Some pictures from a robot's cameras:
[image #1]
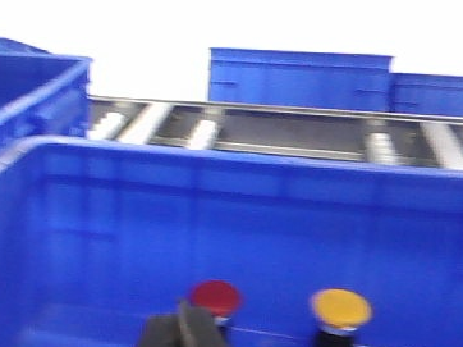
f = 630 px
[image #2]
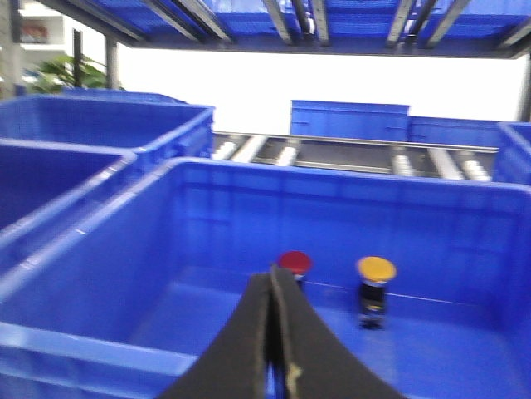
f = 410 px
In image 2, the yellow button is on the right.
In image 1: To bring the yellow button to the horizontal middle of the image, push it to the left.
